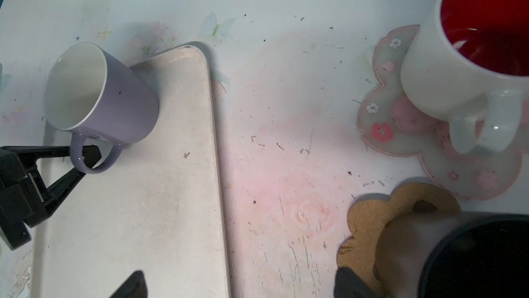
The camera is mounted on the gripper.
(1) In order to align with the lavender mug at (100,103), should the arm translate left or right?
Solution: left
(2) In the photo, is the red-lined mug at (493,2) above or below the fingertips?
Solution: above
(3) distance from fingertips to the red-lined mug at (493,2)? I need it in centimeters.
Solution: 25
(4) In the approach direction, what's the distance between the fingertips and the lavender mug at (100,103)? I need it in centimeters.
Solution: 16
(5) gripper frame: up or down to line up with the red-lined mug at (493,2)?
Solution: up
